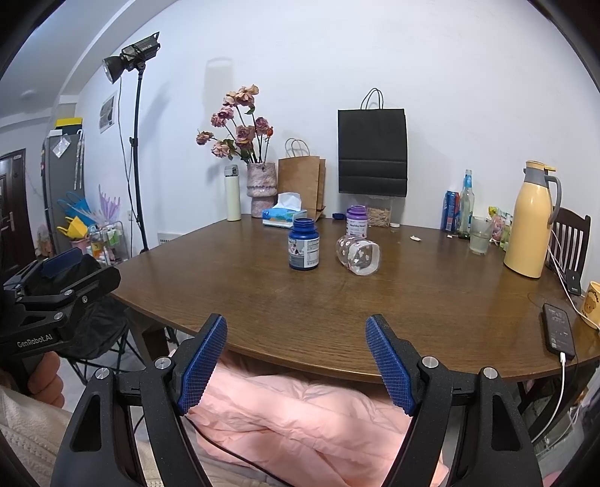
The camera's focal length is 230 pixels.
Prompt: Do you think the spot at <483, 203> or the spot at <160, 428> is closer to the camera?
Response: the spot at <160, 428>

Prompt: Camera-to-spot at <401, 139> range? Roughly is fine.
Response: 66 centimeters.

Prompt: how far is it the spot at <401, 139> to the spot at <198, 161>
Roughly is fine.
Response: Estimated: 101 centimeters.

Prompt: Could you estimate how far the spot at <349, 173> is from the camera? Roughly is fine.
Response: Around 78 centimeters.

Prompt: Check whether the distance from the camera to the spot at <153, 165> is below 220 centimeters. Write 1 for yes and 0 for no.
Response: 1

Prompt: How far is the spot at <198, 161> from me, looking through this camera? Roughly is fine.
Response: Somewhere near 112 centimeters.

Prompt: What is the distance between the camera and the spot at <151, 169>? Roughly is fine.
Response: About 126 centimeters from the camera.

